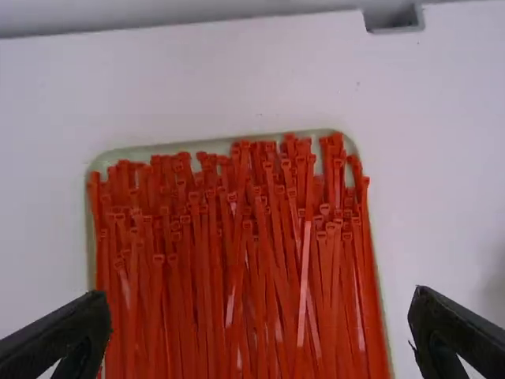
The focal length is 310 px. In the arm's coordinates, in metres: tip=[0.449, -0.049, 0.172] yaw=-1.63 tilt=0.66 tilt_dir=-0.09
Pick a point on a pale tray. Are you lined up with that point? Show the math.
Pale tray: pixel (158, 147)
Spot straight below the gripper: (255, 273)
Offset right in the image ~ -0.092 m
Offset up in the image ~ 0.117 m
Image right, in the arm's axes = (cos(yaw), sin(yaw)) = (cos(-1.63), sin(-1.63)) = (-0.059, -0.998)
Image up, in the arm's axes = (-sin(yaw), cos(yaw)) = (0.998, -0.059)
Move = offset right * image right + offset up * image up = -0.092 * (-0.059, -0.998) + 0.117 * (0.998, -0.059) = (0.122, 0.085) m
New position = tip + move = (0.449, -0.049) + (0.122, 0.085) = (0.571, 0.036) m
Distance to move = sqrt(0.122**2 + 0.085**2) = 0.149 m
Lined up (within 0.02 m)? 0.149 >= 0.02, so no
